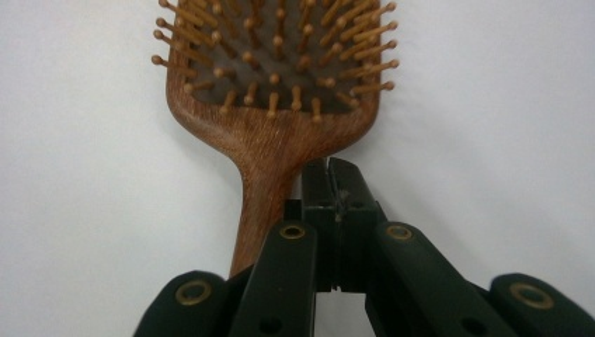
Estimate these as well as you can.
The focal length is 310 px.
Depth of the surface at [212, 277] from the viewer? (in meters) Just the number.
0.059

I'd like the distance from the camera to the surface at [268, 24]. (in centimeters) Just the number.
9.4

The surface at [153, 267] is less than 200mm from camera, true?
yep

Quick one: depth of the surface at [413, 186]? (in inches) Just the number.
4.9

